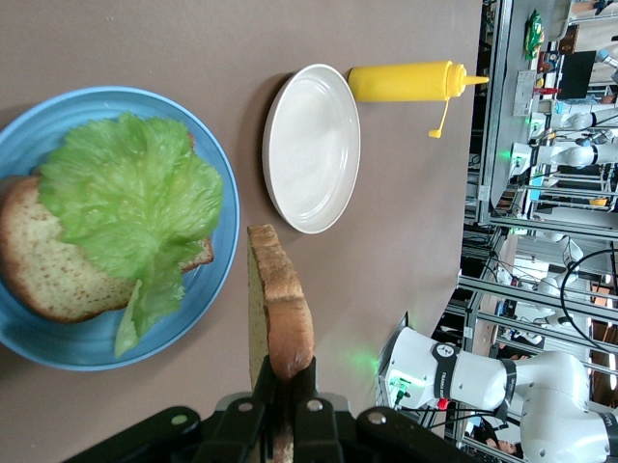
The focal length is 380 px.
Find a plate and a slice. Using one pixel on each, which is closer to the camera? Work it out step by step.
Plate: pixel (312, 134), depth ≈ 47.8 cm
Slice: pixel (45, 272), depth ≈ 23.4 cm
Depths: 23.4 < 47.8
Closer to the camera: slice
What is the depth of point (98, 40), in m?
0.256
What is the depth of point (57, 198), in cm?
22.5
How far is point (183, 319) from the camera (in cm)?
33.0
